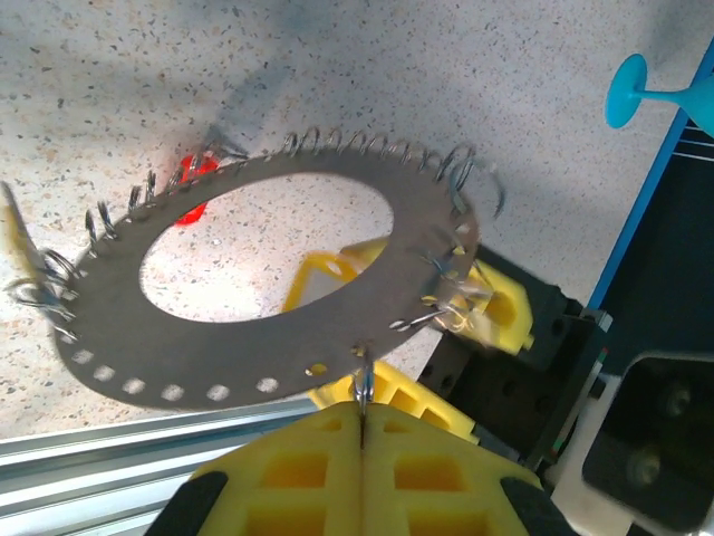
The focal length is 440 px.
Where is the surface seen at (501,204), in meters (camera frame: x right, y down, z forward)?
(0.139, -0.060, 0.418)

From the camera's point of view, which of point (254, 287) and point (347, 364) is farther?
point (254, 287)

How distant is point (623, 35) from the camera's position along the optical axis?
0.427m

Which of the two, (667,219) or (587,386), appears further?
(667,219)

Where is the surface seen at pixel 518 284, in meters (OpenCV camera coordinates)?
(0.053, 0.006, 0.143)

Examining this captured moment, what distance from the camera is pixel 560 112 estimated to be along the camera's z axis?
416 mm

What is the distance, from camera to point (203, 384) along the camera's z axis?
10.0 cm

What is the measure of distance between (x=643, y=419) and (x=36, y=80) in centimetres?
26.3

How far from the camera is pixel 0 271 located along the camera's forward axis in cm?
20.9

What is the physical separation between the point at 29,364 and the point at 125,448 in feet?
0.297

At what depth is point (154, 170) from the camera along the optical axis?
231 mm

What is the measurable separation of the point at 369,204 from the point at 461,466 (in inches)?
10.59

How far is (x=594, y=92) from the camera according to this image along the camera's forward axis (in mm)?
435

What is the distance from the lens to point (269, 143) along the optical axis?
0.262m

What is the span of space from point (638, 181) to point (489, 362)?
1.747 feet

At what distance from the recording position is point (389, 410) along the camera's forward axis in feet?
0.276

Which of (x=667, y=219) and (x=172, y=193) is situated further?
(x=667, y=219)

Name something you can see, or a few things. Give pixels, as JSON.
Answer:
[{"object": "keyring", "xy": [257, 374]}]
